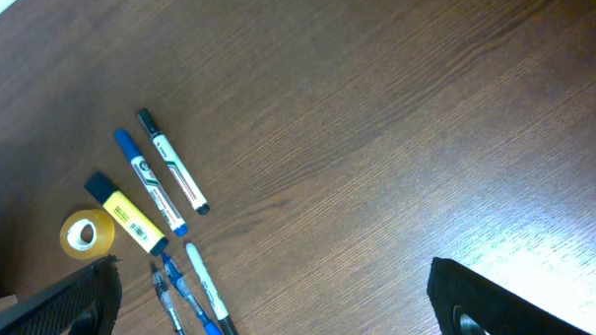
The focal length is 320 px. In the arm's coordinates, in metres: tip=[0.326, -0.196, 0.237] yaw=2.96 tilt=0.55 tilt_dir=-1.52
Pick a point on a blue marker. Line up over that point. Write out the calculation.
Blue marker: pixel (165, 206)
Spot straight below the gripper: (310, 214)
Offset right in the picture ≈ -0.156 m
Offset up in the picture ≈ 0.006 m
Picture right, in the arm's axes = (cos(yaw), sin(yaw)) = (cos(2.96), sin(2.96)) = (-0.984, 0.181)
Picture up, in the arm's axes = (-sin(yaw), cos(yaw)) = (-0.181, -0.984)
Move = offset right × picture right + offset up × picture up = -0.156 × (-0.984, 0.181) + 0.006 × (-0.181, -0.984) = (0.152, -0.034) m
Goal = tip + move = (0.326, -0.196) + (0.152, -0.034) = (0.478, -0.230) m
Length of the move = √(0.152² + (-0.034)²) = 0.156 m
Lined up already (within 0.02 m)? 0.156 ≥ 0.02, so no
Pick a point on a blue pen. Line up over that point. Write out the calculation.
Blue pen: pixel (174, 276)
Spot straight below the gripper: (310, 214)
Offset right in the picture ≈ -0.148 m
Offset up in the picture ≈ -0.070 m
Picture right, in the arm's axes = (cos(yaw), sin(yaw)) = (cos(2.96), sin(2.96)) = (-0.984, 0.181)
Picture up, in the arm's axes = (-sin(yaw), cos(yaw)) = (-0.181, -0.984)
Move = offset right × picture right + offset up × picture up = -0.148 × (-0.984, 0.181) + (-0.070) × (-0.181, -0.984) = (0.158, 0.042) m
Goal = tip + move = (0.326, -0.196) + (0.158, 0.042) = (0.484, -0.154) m
Length of the move = √(0.158² + 0.042²) = 0.163 m
Lined up already (within 0.02 m)? 0.163 ≥ 0.02, so no
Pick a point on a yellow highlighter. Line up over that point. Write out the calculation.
Yellow highlighter: pixel (139, 227)
Spot straight below the gripper: (310, 214)
Offset right in the picture ≈ -0.186 m
Offset up in the picture ≈ -0.017 m
Picture right, in the arm's axes = (cos(yaw), sin(yaw)) = (cos(2.96), sin(2.96)) = (-0.984, 0.181)
Picture up, in the arm's axes = (-sin(yaw), cos(yaw)) = (-0.181, -0.984)
Move = offset right × picture right + offset up × picture up = -0.186 × (-0.984, 0.181) + (-0.017) × (-0.181, -0.984) = (0.186, -0.017) m
Goal = tip + move = (0.326, -0.196) + (0.186, -0.017) = (0.512, -0.213) m
Length of the move = √(0.186² + (-0.017)²) = 0.187 m
Lined up already (within 0.02 m)? 0.187 ≥ 0.02, so no
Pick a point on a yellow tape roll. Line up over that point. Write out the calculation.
Yellow tape roll: pixel (94, 218)
Spot straight below the gripper: (310, 214)
Offset right in the picture ≈ -0.239 m
Offset up in the picture ≈ -0.008 m
Picture right, in the arm's axes = (cos(yaw), sin(yaw)) = (cos(2.96), sin(2.96)) = (-0.984, 0.181)
Picture up, in the arm's axes = (-sin(yaw), cos(yaw)) = (-0.181, -0.984)
Move = offset right × picture right + offset up × picture up = -0.239 × (-0.984, 0.181) + (-0.008) × (-0.181, -0.984) = (0.237, -0.035) m
Goal = tip + move = (0.326, -0.196) + (0.237, -0.035) = (0.563, -0.231) m
Length of the move = √(0.237² + (-0.035)²) = 0.240 m
Lined up already (within 0.02 m)? 0.240 ≥ 0.02, so no
